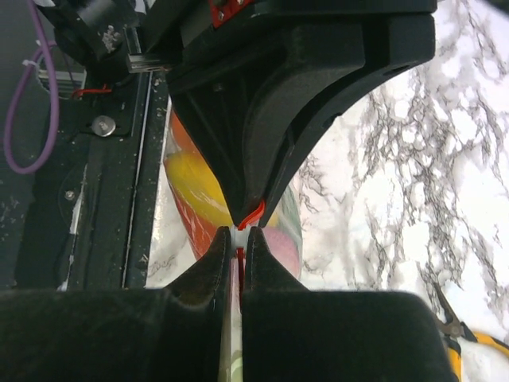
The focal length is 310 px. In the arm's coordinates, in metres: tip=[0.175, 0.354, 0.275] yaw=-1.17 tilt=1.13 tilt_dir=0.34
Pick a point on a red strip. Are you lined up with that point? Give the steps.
Red strip: at (253, 213)
Going straight down, the gripper lands at: (226, 259)
Gap right in the picture ≈ 0.006 m
Gap up in the picture ≈ 0.011 m
Picture right, in the arm's axes = (cos(yaw), sin(yaw)) = (cos(-1.17), sin(-1.17)) = (0.390, -0.921)
Picture up, in the arm's axes = (-sin(yaw), cos(yaw)) = (0.921, 0.390)
Move = gap right × picture right + gap up × picture up = 0.006 × (0.390, -0.921) + 0.011 × (0.921, 0.390) = (0.012, -0.001) m
Goal = tip + move = (0.175, 0.354) + (0.012, -0.001) = (0.187, 0.353) m
Distance to move = √(0.012² + (-0.001)²) = 0.012 m
Lined up (within 0.02 m)? 0.012 < 0.02, so yes
